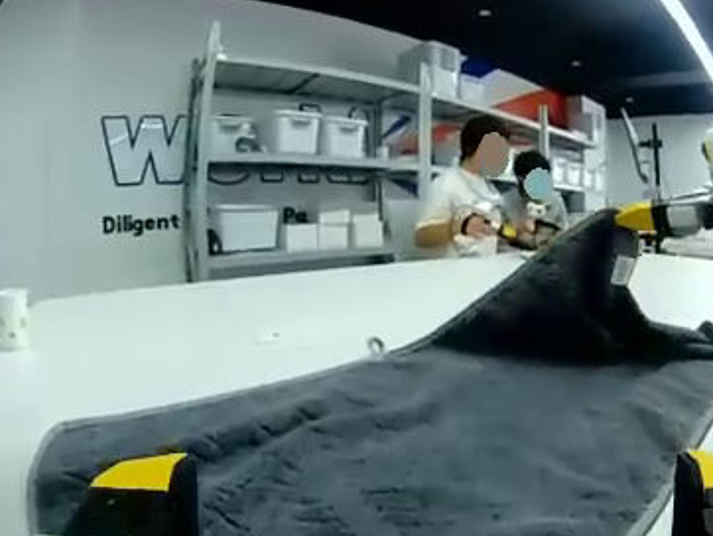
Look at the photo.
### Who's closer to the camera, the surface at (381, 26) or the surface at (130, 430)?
the surface at (130, 430)

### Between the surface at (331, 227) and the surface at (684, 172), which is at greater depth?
the surface at (684, 172)

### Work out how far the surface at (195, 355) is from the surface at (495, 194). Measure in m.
roughly 1.64 m

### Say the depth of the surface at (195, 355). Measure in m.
roughly 0.49 m

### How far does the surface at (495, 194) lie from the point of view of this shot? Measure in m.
roughly 1.82 m

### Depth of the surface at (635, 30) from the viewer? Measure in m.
roughly 2.83 m

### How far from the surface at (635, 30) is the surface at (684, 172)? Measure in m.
roughly 2.82 m

